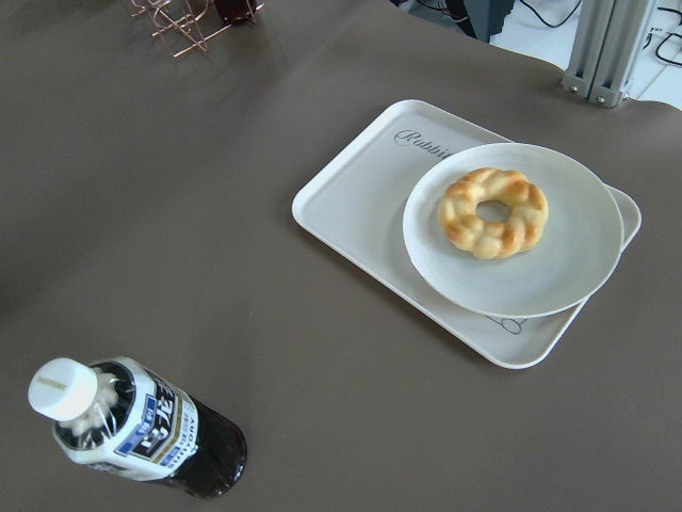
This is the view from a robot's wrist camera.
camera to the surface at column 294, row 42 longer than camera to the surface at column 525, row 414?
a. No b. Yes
b
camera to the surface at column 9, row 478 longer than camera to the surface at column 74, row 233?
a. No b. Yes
a
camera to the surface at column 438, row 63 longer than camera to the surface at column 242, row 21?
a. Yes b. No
b
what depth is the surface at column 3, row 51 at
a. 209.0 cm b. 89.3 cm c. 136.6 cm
b
